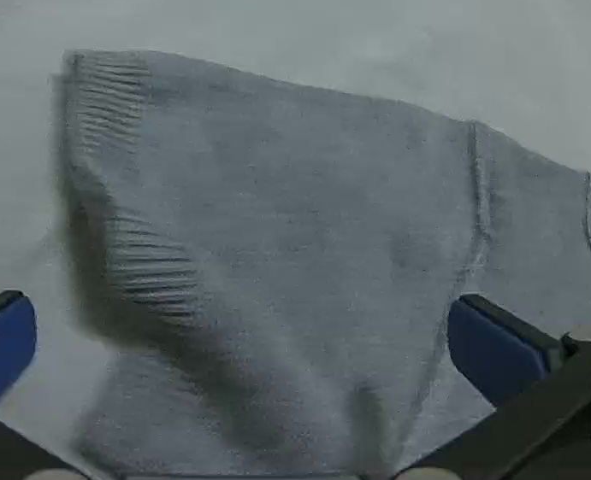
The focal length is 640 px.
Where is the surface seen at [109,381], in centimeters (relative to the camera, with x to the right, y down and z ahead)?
(-4.4, 3.4, 14.6)

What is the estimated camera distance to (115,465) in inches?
5.38

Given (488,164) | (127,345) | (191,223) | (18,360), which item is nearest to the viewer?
(18,360)

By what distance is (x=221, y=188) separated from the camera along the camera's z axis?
19.5 centimetres

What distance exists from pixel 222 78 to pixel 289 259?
0.069m

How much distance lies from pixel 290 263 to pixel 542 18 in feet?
1.292

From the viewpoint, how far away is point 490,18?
15.85 inches

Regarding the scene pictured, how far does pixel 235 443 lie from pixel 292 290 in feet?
0.169

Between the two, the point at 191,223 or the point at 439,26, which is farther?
the point at 439,26

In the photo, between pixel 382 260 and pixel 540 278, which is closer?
pixel 382 260

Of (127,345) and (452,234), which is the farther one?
(452,234)

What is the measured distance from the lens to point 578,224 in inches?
12.39

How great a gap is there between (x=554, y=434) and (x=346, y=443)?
4.13 inches

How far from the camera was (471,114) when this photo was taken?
0.311m

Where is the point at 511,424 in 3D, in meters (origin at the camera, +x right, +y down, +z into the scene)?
(0.028, 0.024, 0.077)

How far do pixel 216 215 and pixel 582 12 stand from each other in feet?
1.767

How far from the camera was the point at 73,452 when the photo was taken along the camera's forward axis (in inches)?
5.23

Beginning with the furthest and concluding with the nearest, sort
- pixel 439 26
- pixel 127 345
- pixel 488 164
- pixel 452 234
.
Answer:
pixel 439 26, pixel 488 164, pixel 452 234, pixel 127 345

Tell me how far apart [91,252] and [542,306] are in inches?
7.58

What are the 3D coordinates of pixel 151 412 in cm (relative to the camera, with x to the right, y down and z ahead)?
(-3.4, 4.2, 14.8)

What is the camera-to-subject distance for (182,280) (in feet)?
0.543

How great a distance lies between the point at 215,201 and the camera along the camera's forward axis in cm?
19.0

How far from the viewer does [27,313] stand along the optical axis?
124 millimetres
